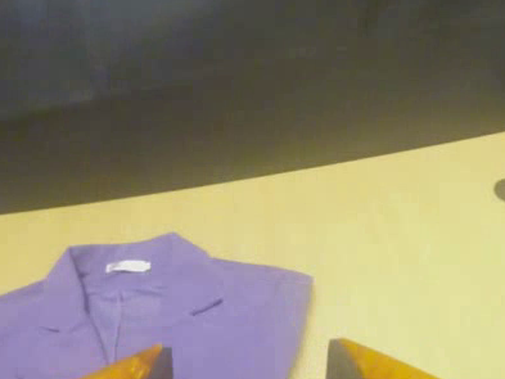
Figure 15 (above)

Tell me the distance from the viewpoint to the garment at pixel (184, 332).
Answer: 369mm
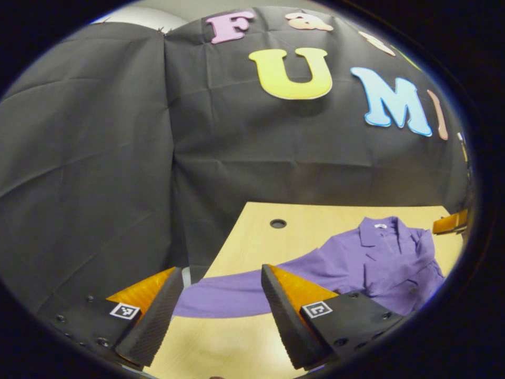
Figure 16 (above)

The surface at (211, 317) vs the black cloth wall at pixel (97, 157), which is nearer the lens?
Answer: the surface at (211, 317)
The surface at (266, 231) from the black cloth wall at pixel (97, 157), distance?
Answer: 720mm
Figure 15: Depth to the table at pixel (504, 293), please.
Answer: 361mm
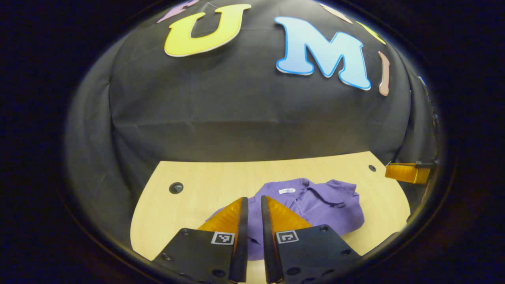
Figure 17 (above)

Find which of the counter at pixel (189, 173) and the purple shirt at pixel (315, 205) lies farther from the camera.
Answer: the counter
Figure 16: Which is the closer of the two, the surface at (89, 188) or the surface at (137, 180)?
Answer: the surface at (89, 188)
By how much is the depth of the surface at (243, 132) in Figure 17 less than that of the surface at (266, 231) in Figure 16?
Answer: 120mm
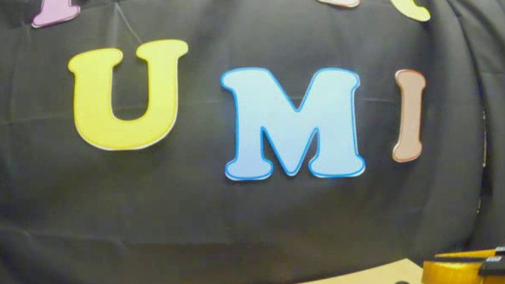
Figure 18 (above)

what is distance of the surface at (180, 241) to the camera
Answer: 641mm
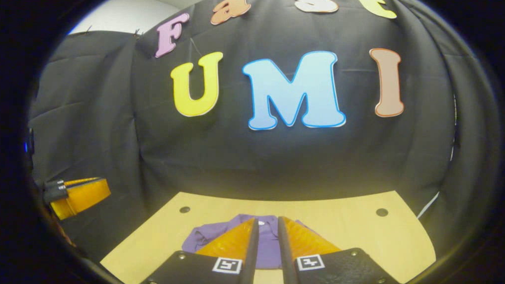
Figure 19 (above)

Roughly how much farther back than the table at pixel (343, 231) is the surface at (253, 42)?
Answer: 150mm
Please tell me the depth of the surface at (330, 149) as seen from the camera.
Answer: 561mm
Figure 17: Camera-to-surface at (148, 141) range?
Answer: 460mm
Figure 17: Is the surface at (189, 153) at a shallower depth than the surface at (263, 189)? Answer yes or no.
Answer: no
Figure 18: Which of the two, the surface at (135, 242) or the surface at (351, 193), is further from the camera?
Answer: the surface at (351, 193)
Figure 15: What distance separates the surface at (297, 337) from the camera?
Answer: 337mm
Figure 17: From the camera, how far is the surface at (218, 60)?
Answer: 295mm
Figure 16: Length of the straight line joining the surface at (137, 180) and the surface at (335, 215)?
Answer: 851mm
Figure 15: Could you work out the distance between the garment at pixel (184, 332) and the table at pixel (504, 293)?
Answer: 328mm
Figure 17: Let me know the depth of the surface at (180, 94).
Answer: 352mm
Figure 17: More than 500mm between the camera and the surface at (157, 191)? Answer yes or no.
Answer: no
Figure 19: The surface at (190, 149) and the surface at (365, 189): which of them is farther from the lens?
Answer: the surface at (190, 149)
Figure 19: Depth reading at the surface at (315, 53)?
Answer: 481mm
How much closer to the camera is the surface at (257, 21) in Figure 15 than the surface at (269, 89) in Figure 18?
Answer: 209mm
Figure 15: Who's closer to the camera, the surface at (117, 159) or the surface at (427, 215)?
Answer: the surface at (427, 215)
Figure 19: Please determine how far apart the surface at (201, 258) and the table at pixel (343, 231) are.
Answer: 564mm
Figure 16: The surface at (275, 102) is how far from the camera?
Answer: 592mm
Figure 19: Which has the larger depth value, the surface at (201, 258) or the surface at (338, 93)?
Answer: the surface at (338, 93)
